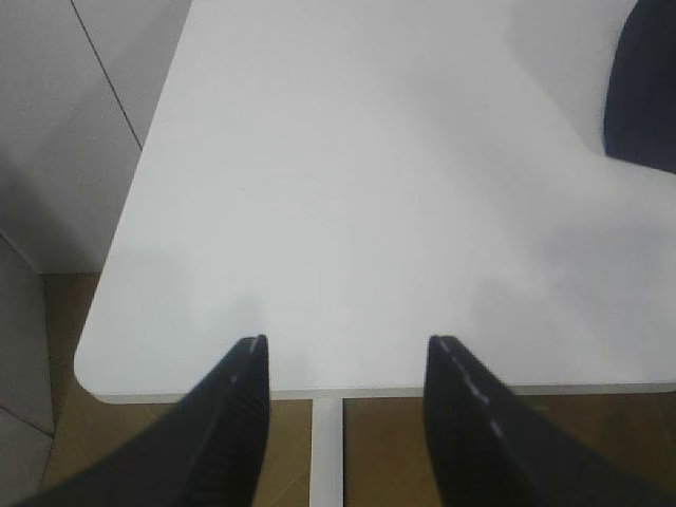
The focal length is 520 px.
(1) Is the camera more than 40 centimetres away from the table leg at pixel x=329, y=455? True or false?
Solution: True
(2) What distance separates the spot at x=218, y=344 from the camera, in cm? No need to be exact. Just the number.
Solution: 34
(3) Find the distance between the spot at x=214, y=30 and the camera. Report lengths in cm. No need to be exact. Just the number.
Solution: 59
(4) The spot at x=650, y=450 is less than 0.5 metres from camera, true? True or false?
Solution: False
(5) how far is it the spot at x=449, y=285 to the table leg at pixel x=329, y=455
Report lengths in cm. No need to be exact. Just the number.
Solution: 73
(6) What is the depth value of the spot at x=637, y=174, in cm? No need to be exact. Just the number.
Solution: 41
